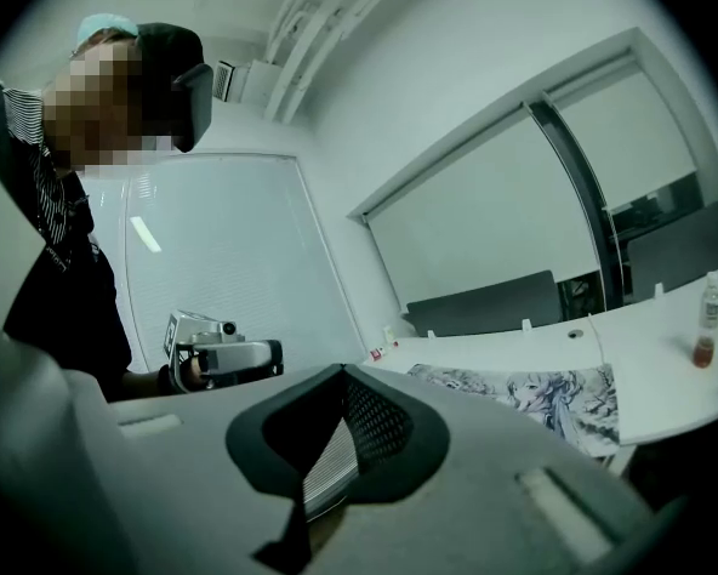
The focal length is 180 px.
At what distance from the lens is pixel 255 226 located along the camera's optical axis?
0.93 meters

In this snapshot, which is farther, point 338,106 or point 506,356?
point 338,106

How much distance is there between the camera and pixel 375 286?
1393 mm

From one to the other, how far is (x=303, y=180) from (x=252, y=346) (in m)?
1.40

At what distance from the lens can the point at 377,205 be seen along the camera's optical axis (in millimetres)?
1310

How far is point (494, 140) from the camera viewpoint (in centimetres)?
65.1

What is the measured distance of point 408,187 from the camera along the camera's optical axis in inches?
43.11

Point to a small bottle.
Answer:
(704, 331)

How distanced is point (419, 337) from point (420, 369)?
0.38m

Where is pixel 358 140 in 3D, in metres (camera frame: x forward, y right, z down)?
(1.059, 0.010, -1.030)

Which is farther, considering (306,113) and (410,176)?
(306,113)

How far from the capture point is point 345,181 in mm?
1261

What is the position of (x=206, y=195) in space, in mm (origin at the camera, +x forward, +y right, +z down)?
(756, -848, -505)

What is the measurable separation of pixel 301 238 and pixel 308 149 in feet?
2.76

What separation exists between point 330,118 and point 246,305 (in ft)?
5.12

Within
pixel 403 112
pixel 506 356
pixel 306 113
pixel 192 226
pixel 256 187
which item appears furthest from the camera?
pixel 306 113

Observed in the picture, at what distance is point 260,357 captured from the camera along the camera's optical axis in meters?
0.14

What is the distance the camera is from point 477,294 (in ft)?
2.72
